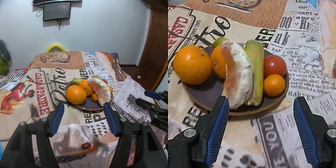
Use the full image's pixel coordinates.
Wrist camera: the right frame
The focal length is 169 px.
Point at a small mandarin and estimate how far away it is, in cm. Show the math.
Pixel: (274, 85)
Edges: (274, 73), (274, 96)
Apparent size = 96 - 73 = 23 px
Physical size ~ 3.7 cm
Distance = focal length * physical size / apparent size = 169 * 3.7 / 23 = 27.2 cm
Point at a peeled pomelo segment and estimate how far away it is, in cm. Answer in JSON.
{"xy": [239, 74], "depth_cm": 22.3}
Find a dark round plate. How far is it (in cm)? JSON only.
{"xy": [208, 95], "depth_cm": 26.4}
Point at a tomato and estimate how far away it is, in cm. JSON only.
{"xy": [274, 65], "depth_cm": 28.3}
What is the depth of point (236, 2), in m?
0.54
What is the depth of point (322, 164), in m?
0.06
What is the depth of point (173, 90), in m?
0.27
